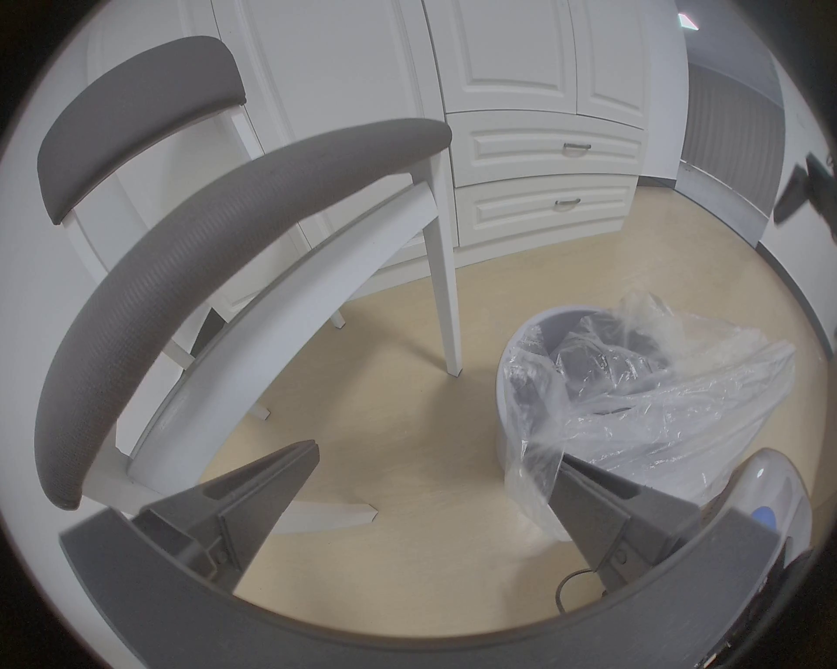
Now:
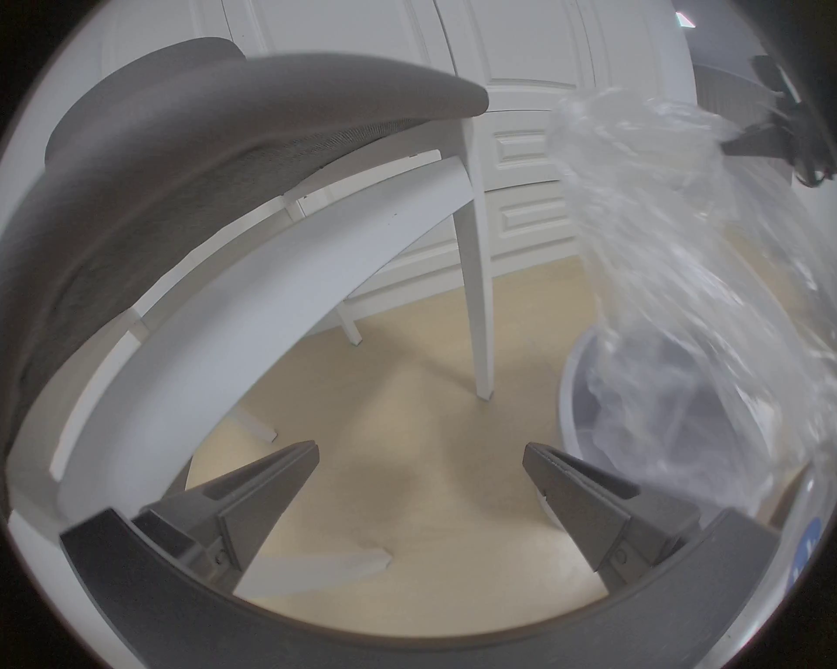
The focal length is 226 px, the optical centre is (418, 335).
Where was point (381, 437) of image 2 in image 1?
[364, 409]
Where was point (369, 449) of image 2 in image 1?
[354, 420]
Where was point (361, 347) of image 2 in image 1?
[344, 330]
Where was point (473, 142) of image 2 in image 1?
[439, 168]
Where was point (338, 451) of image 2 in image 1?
[327, 423]
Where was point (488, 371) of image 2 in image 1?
[455, 351]
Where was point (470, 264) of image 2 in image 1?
[436, 264]
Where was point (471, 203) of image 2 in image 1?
[436, 219]
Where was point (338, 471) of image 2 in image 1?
[328, 440]
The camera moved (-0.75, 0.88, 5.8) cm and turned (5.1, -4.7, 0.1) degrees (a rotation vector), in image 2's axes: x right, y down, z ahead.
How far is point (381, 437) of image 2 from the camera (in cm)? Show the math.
Match in image 1: (364, 409)
Lens distortion: small
Corrected for the turn = (364, 409) rotated by (-5.1, 4.7, -0.1) degrees = (382, 431)
Shift in y = 431 − 437 = -6 px, too small to triangulate
Depth by eye ≈ 40.4 cm
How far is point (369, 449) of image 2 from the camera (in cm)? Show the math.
Match in image 1: (354, 420)
Lens distortion: too large to triangulate
Depth by eye ≈ 39.3 cm
